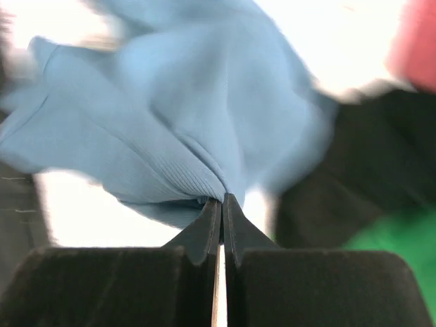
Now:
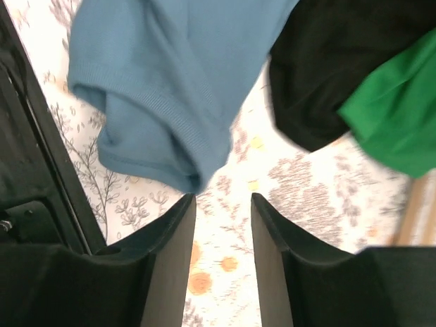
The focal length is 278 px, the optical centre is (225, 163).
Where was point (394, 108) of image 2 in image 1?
hidden
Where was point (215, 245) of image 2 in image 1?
out of view
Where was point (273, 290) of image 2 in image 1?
on the gripper
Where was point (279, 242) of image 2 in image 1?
on the gripper
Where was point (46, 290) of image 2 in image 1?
on the gripper
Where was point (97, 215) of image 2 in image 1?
out of view
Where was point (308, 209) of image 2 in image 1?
out of view
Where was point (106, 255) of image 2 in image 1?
on the gripper
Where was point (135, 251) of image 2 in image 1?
on the gripper
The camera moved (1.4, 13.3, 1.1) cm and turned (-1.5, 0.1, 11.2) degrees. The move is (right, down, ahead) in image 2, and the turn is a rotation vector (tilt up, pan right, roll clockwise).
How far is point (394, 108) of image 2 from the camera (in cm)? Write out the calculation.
In image 1: hidden, so can't triangulate
Estimated depth ≈ 31.5 cm
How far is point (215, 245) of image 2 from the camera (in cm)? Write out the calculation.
In image 1: out of view, so can't triangulate
Estimated depth ≈ 30.2 cm
